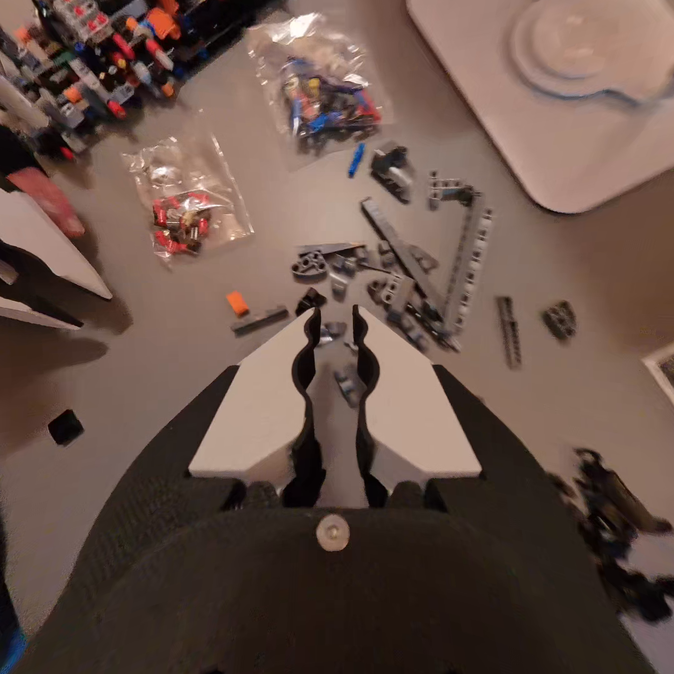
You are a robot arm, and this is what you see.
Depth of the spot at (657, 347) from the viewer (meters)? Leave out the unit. 0.187
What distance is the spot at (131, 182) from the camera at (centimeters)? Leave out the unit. 21.4
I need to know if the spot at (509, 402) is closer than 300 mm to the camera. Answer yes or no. yes
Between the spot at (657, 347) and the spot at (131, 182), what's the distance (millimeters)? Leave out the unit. 389
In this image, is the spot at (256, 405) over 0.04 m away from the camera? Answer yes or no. yes
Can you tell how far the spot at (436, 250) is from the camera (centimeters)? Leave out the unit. 20.1
